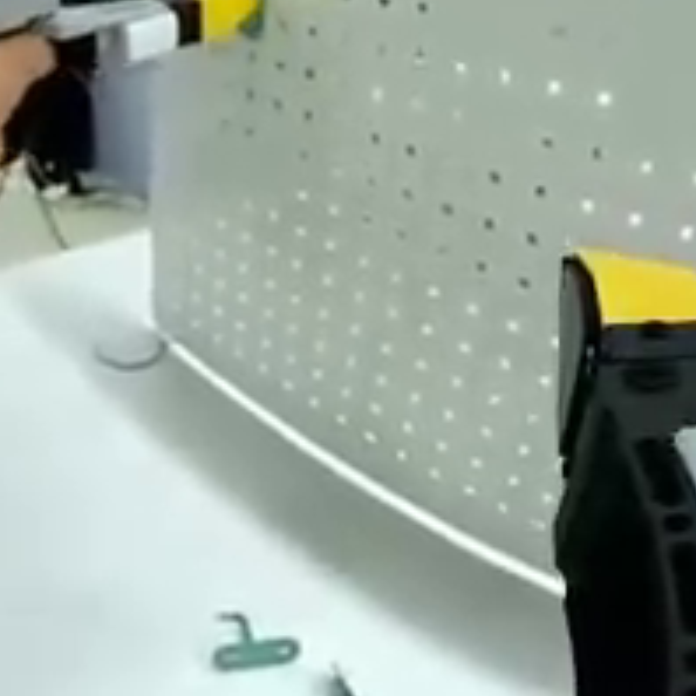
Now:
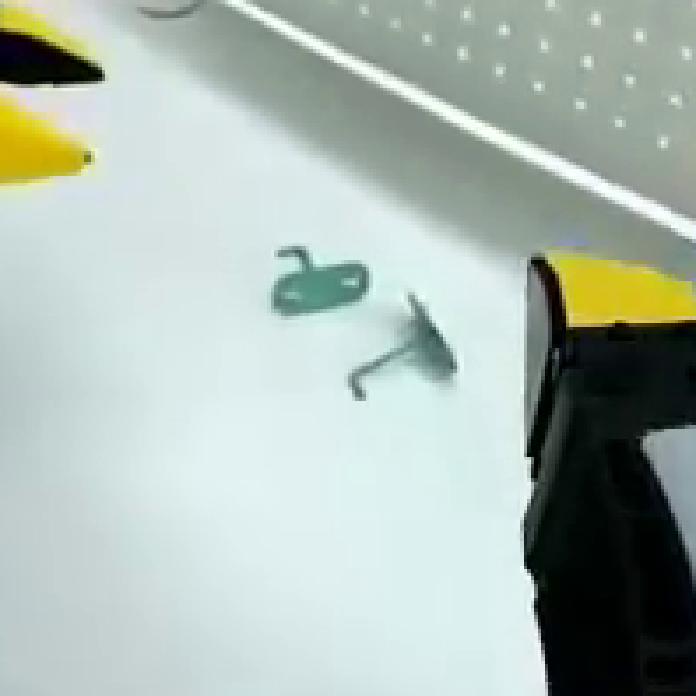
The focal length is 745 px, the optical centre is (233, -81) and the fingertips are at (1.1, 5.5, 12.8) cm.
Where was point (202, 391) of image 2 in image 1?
out of view
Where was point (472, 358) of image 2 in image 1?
out of view
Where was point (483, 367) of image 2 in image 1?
out of view
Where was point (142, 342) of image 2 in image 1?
[90, 676]
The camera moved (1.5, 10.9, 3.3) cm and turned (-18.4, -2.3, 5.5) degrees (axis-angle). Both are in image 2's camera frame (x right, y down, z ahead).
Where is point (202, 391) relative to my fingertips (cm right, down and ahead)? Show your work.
In image 1: out of view, so can't triangulate
Depth ~ 26.5 cm
Right of the camera ~ -1.3 cm
Down from the camera ~ 19.7 cm
From the fingertips = (right, down, depth) - fingertips = (-1.3, 19.7, 26.5) - (1.1, 5.5, 12.8) = (-2.4, 14.2, 13.7) cm
Between the fingers? no
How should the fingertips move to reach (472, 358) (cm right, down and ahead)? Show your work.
In image 1: out of view, so can't triangulate
Depth ~ 26.6 cm
Right of the camera ~ 10.2 cm
Down from the camera ~ 18.7 cm
From the fingertips = (right, down, depth) - fingertips = (10.2, 18.7, 26.6) - (1.1, 5.5, 12.8) = (9.1, 13.2, 13.8) cm
Between the fingers? no
